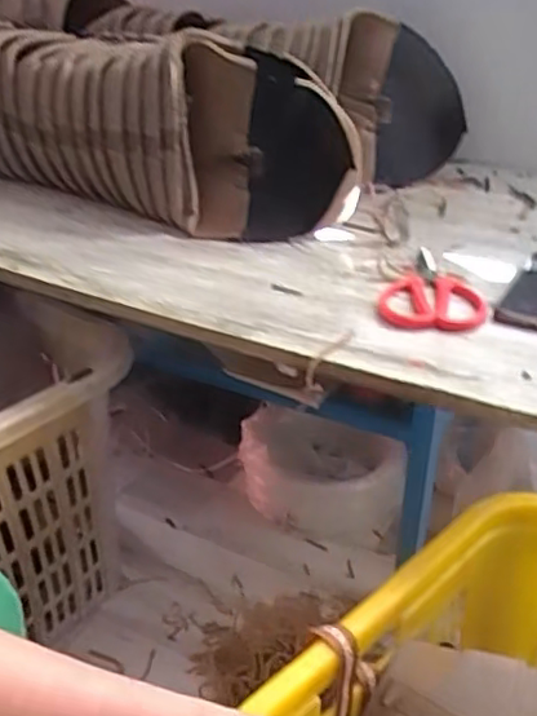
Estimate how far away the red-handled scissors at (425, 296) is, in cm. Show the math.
Edges: (405, 272), (472, 331)
Actual size across the line of sight ≈ 8.6 cm
Size in the image = √((472 - 405)² + (331 - 272)²) = 89 px
Focal length ≈ 730 px
Depth = focal length · actual size / size in the image = 730 · 8.6 / 89 = 70.5 cm
